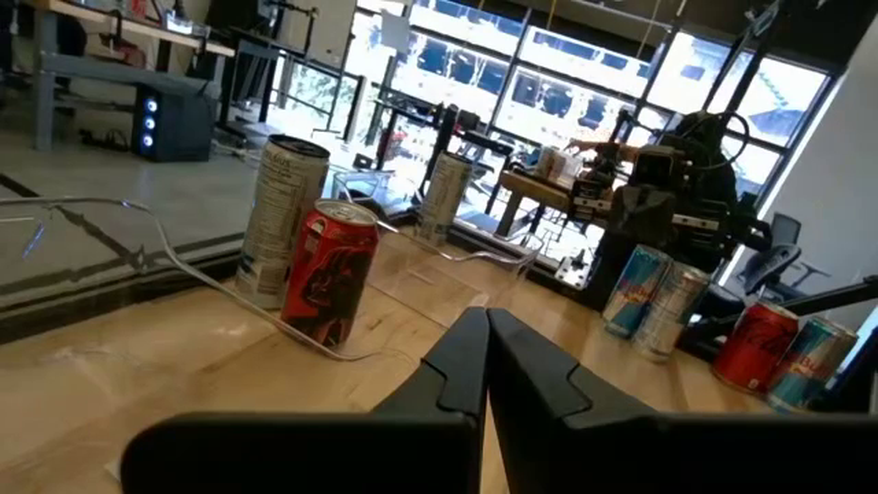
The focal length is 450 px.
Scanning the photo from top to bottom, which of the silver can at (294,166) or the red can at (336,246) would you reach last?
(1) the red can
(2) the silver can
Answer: (1)
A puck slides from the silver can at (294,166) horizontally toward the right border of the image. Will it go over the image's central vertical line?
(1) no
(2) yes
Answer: (2)
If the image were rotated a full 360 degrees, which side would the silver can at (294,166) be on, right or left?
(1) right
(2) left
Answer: (2)
